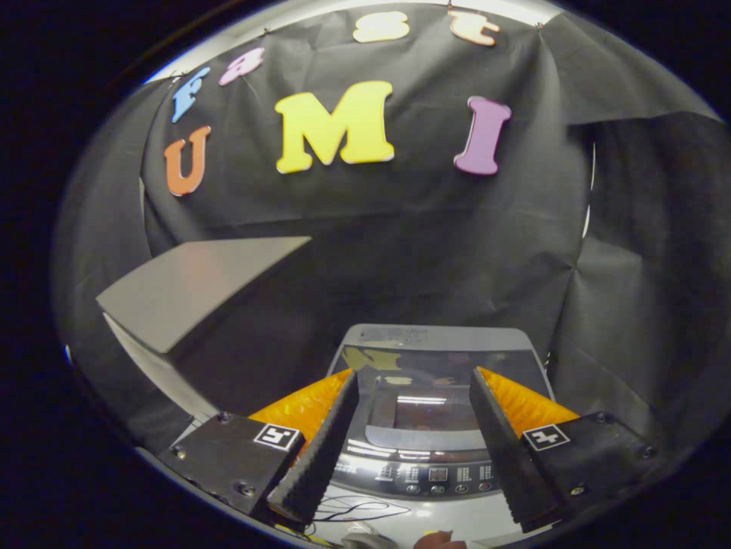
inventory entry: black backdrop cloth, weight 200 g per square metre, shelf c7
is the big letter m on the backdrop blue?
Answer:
no, the m is yellow.
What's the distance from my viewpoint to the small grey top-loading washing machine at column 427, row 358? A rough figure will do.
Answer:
It's about 16 in away.
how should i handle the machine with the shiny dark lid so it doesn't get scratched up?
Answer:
touch the lid gently and keep hard or sharp edges off its glossy surface.
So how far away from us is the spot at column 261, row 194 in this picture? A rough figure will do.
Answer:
29 in from the camera.
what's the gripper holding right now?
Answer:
nothing, it's empty
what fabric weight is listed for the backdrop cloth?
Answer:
it's listed at 200 g per square metre.
